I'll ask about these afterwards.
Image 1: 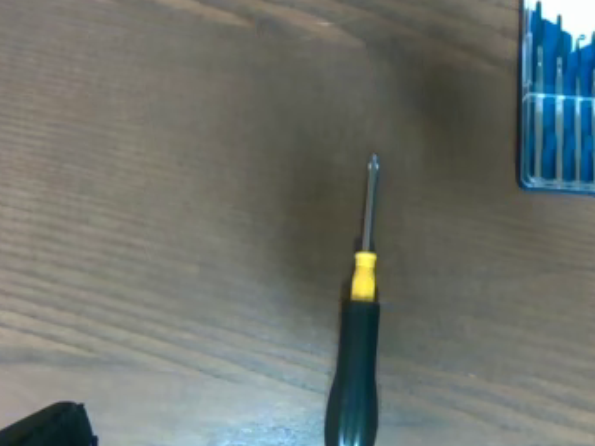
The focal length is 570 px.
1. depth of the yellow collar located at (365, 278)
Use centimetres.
About 26.1 cm.
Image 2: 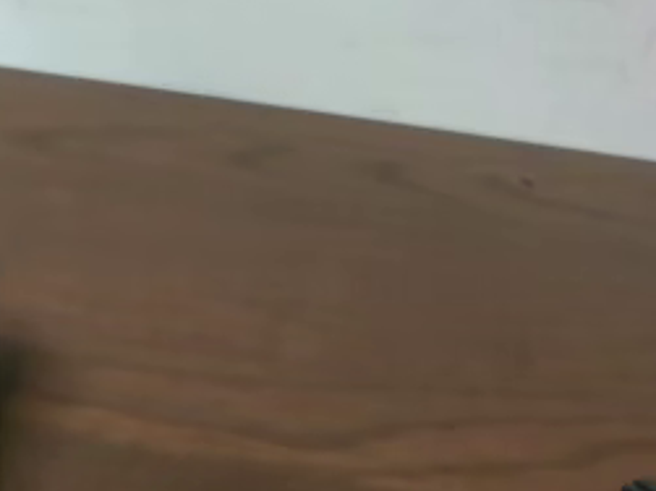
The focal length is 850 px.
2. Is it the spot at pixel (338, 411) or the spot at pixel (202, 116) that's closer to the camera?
The spot at pixel (338, 411).
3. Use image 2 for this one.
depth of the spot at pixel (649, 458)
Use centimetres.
About 38.6 cm.
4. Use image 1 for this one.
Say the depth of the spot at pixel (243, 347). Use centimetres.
About 27.4 cm.
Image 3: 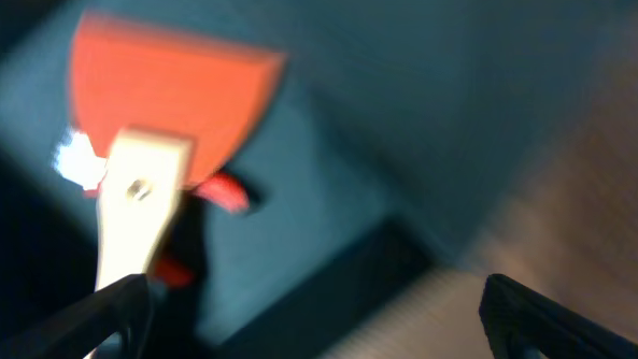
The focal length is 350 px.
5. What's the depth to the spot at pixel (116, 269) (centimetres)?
About 15.8 cm.
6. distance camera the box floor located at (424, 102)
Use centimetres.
About 19.6 cm.
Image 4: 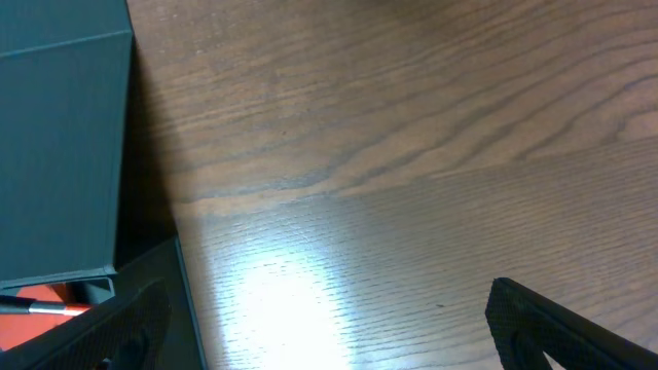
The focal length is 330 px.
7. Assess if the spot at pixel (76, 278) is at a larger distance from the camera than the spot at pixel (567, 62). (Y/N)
N.
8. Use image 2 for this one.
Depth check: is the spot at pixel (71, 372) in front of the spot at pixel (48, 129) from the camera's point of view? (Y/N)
Y.
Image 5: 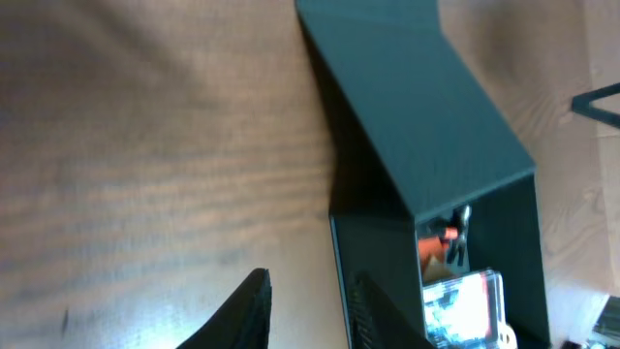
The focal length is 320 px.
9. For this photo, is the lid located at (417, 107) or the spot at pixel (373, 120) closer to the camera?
The spot at pixel (373, 120).
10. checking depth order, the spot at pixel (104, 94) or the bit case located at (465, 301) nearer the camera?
The spot at pixel (104, 94).
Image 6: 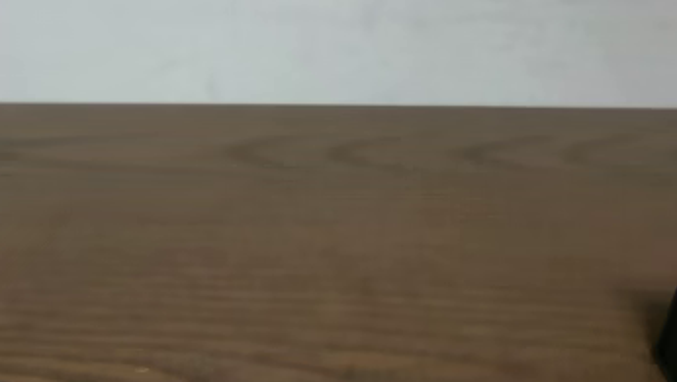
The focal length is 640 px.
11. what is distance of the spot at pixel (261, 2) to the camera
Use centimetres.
About 55.8 cm.
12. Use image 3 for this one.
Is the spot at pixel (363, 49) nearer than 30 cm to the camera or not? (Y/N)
Y.
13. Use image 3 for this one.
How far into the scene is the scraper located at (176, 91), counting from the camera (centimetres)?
About 17.1 cm.
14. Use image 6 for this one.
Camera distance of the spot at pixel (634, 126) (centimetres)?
About 60.0 cm.
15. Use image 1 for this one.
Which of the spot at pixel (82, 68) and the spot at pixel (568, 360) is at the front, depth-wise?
The spot at pixel (568, 360).
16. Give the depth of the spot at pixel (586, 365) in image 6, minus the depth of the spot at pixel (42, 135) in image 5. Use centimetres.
18.6 cm.
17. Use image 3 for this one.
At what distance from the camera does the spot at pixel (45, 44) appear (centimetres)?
About 17.1 cm.
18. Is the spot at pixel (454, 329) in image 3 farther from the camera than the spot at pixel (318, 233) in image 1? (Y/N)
N.
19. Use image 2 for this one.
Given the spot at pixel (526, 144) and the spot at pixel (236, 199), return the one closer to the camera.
The spot at pixel (236, 199).
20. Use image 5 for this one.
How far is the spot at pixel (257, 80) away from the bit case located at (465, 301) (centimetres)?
About 25.7 cm.
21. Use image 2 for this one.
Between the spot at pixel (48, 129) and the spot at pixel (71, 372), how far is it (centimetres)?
About 22.7 cm.
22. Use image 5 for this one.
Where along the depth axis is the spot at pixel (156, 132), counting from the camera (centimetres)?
About 18.0 cm.
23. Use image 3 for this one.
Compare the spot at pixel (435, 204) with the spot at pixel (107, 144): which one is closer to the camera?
The spot at pixel (107, 144).
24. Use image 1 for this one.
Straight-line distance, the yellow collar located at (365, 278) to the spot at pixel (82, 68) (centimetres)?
About 18.5 cm.
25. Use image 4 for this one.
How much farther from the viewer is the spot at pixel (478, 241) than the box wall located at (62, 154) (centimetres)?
About 4.0 cm.
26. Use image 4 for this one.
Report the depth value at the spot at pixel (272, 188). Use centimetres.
About 27.3 cm.
